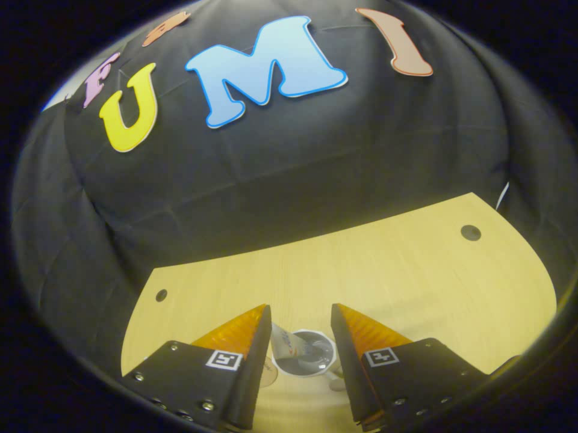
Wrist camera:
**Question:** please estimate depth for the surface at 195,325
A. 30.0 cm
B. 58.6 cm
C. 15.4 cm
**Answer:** A.

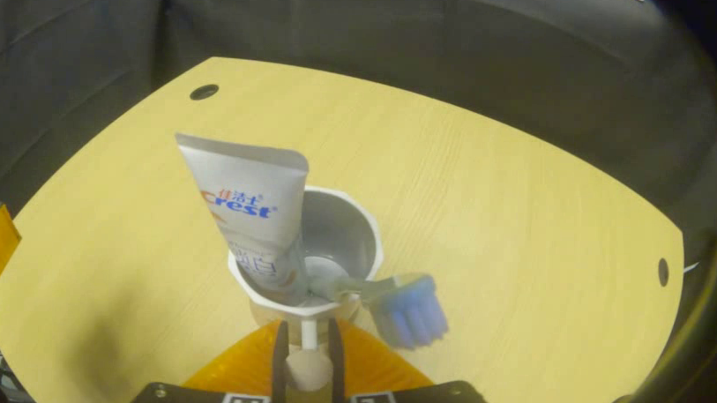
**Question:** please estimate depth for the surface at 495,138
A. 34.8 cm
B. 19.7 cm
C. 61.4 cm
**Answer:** A.

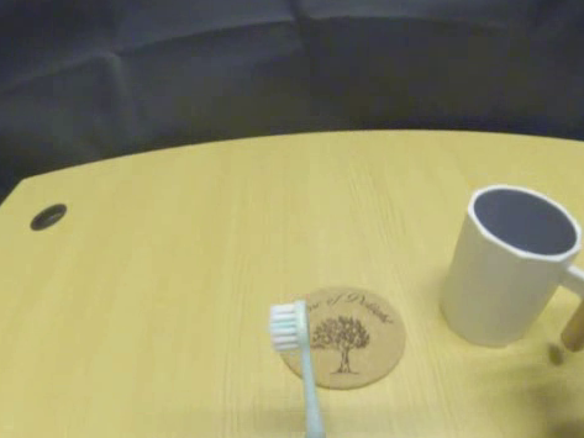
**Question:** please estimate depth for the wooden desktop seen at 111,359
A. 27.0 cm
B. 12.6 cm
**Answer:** A.

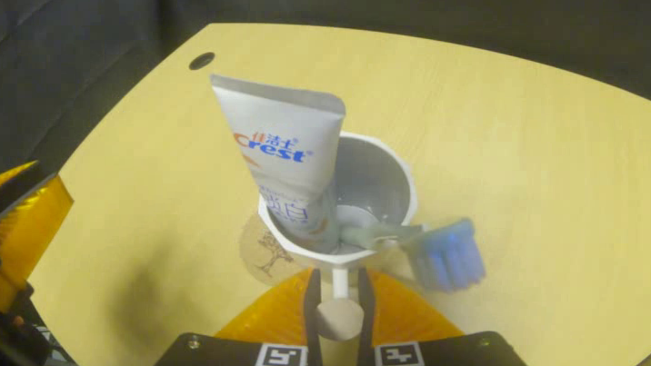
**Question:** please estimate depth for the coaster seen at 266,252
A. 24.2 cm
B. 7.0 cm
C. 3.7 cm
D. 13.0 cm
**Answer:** A.

